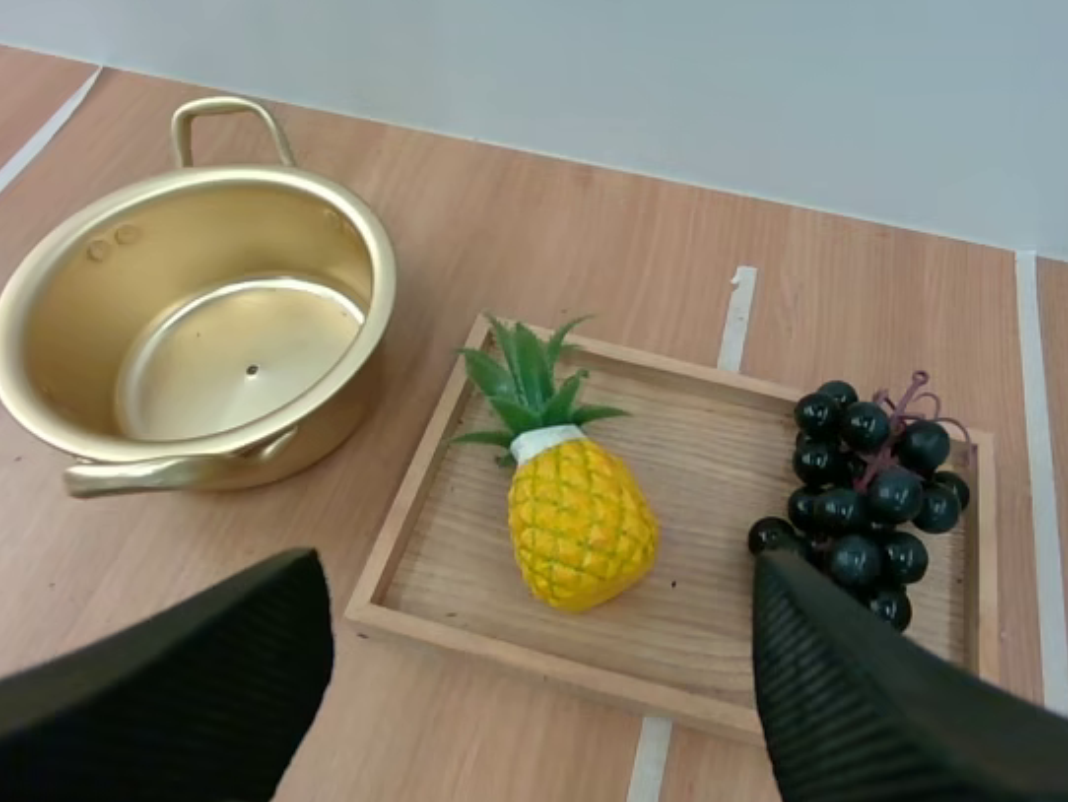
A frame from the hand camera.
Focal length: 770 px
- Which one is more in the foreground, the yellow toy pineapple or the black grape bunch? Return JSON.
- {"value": "yellow toy pineapple"}
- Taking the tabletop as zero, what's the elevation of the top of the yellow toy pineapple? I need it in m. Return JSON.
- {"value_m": 0.067}
